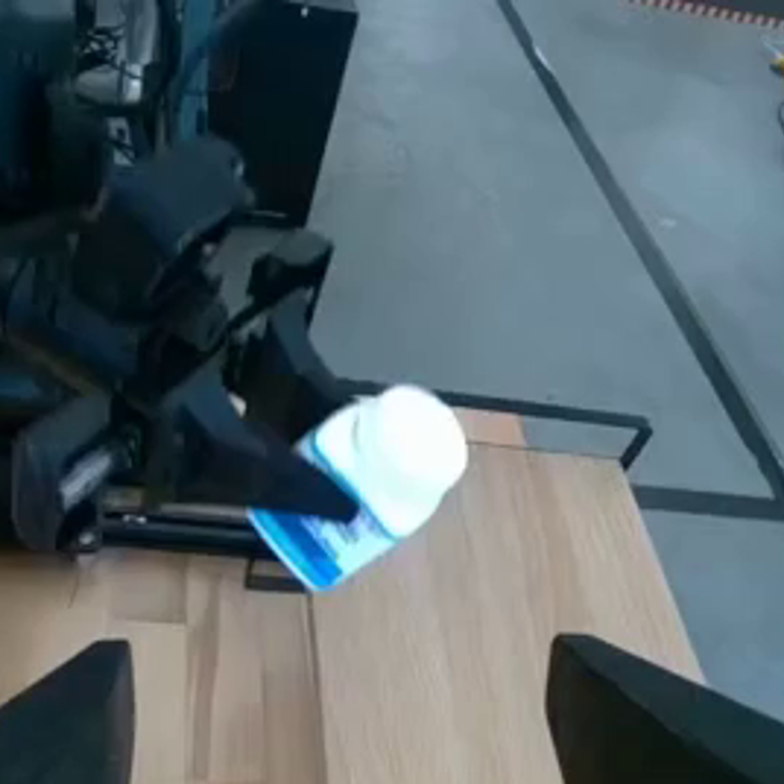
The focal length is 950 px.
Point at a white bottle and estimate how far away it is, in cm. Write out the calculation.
Pixel: (387, 443)
Endpoints: (275, 554), (448, 410)
Size in the image = sqrt((448 - 275)**2 + (554 - 410)**2) = 225 px
Actual size ~ 8.5 cm
Depth = focal length * actual size / size in the image = 950 * 8.5 / 225 = 35.9 cm
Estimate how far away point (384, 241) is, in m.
2.162
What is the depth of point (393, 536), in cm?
34.7
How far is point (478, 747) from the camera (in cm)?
40.9
